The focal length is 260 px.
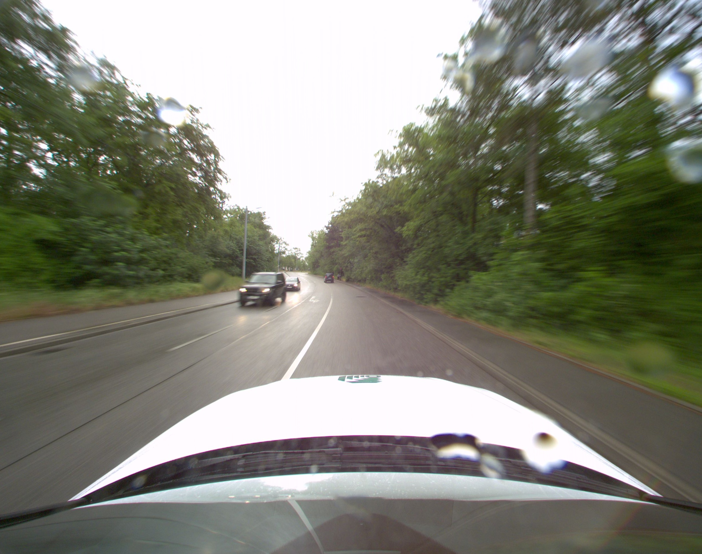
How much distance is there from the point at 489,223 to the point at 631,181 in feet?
14.6

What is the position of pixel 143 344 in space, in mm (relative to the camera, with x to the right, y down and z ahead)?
(-5008, 1605, 6202)

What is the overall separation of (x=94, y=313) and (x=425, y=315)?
12.1 m

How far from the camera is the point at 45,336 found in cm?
641

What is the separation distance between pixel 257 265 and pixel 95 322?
28.9 meters

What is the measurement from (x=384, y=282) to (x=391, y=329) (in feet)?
48.5

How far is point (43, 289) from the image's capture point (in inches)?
415

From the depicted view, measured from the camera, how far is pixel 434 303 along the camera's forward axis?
516 inches

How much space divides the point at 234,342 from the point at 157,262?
15968 mm

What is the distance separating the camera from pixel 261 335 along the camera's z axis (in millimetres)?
7103

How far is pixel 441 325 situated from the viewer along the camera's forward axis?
7.59 metres

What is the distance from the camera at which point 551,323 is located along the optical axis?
6.23m

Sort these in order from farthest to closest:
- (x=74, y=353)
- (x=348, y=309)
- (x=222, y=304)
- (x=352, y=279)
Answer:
(x=352, y=279)
(x=222, y=304)
(x=348, y=309)
(x=74, y=353)

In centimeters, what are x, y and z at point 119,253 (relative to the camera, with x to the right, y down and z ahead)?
(-1102, -102, 1225)

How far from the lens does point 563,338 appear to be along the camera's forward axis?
574 cm

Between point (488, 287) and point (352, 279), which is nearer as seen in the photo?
point (488, 287)

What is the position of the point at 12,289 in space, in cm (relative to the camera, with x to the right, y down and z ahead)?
(-1274, 51, 973)

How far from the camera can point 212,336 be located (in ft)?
22.8

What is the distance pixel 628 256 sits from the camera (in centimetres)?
627

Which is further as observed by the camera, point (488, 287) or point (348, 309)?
point (348, 309)

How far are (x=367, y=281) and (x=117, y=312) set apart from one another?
998 inches

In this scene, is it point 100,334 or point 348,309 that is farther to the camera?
point 348,309

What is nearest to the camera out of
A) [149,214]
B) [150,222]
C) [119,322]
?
[119,322]
